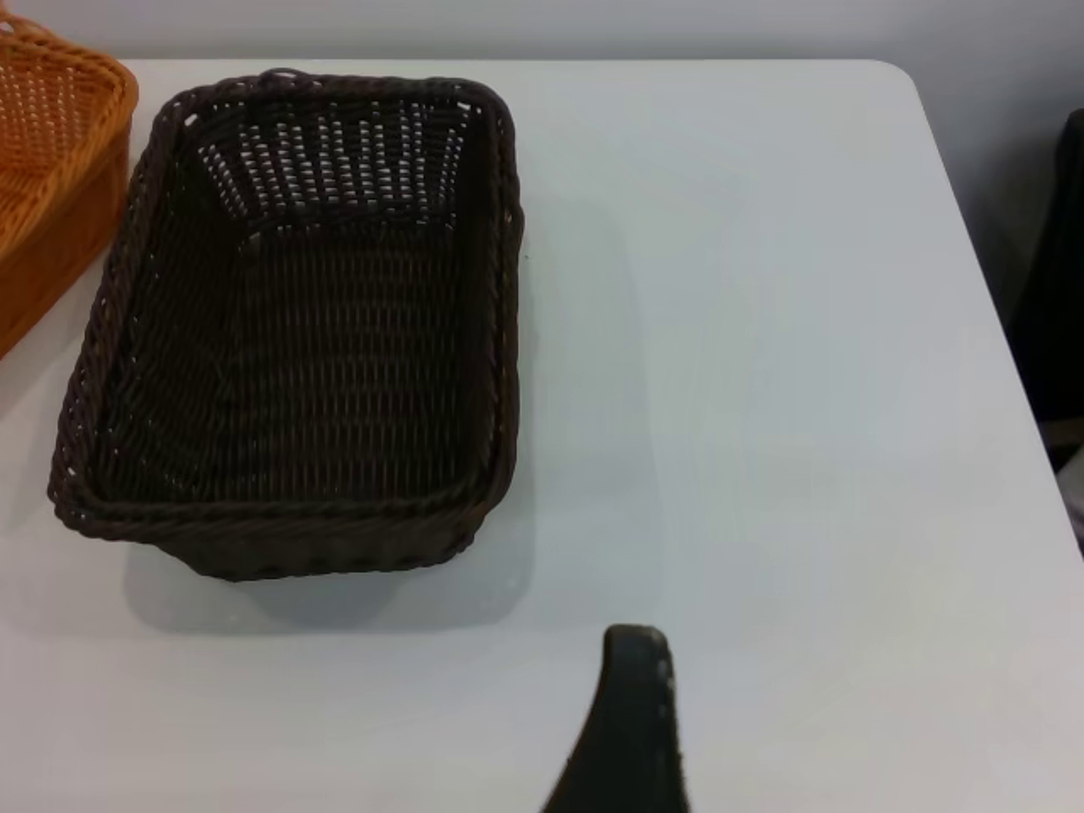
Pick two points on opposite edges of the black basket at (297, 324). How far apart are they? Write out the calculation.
True size ≈ 19.6 cm
Edges: (90, 315), (518, 340)
Size in the image = √((518 − 90)² + (340 − 315)²) = 429 px
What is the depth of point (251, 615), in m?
0.488
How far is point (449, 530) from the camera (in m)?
0.437
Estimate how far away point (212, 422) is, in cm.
53.7
